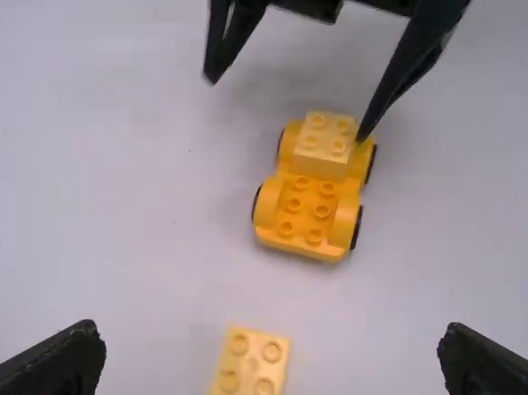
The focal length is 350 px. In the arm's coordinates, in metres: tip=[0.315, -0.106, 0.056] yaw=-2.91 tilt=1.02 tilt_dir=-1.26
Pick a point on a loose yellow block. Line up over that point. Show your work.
Loose yellow block: pixel (247, 375)
Spot straight below the gripper: (294, 381)
Gap right in the image ≈ -0.020 m
Gap up in the image ≈ -0.001 m
Image right, in the arm's axes = (cos(yaw), sin(yaw)) = (cos(-2.91), sin(-2.91)) = (-0.973, -0.230)
Image up, in the arm's axes = (-sin(yaw), cos(yaw)) = (0.230, -0.973)
Move = gap right · image right + gap up · image up = -0.020 · (-0.973, -0.230) + (-0.001) · (0.230, -0.973) = (0.019, 0.006) m
New position = tip + move = (0.315, -0.106) + (0.019, 0.006) = (0.334, -0.100) m
Distance to move = √(0.019² + 0.006²) = 0.01992 m
Lined up to begin with (within 0.02 m)? 0.01992 < 0.02, so yes
